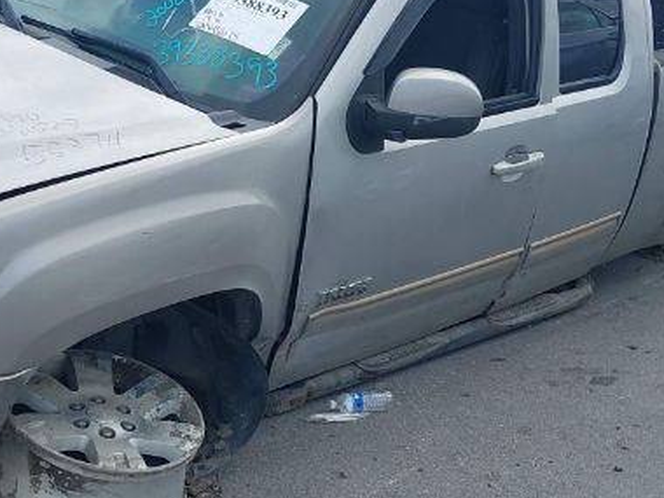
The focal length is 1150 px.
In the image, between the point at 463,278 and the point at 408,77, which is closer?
the point at 408,77

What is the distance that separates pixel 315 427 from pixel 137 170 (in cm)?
159

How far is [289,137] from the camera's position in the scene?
3.24 meters

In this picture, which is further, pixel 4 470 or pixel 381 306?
pixel 381 306

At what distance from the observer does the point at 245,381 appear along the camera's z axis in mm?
3404

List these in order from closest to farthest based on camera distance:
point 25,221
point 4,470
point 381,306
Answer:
1. point 25,221
2. point 4,470
3. point 381,306

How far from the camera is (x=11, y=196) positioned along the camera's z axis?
8.52 feet

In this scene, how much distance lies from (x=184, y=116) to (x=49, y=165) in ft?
1.72

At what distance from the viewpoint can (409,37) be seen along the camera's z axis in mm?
3784

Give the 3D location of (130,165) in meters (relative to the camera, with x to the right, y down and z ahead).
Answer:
(-0.50, -0.21, 2.85)

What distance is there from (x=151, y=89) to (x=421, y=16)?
3.15ft

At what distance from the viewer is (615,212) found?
4.97 m

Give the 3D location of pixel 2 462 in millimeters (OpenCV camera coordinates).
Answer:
(-908, 591, 3100)

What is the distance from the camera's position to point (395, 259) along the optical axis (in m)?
3.78

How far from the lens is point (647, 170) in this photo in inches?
199

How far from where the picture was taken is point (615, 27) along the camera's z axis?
15.5ft

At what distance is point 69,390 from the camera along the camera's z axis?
10.6 ft

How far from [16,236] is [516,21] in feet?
7.44

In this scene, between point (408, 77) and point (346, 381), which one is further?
point (346, 381)

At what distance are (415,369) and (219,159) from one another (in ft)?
6.32

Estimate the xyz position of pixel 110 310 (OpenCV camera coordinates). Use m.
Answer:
(-0.55, 0.15, 2.84)

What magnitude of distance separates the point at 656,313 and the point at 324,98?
292cm

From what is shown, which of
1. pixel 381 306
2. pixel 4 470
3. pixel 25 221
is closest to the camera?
pixel 25 221
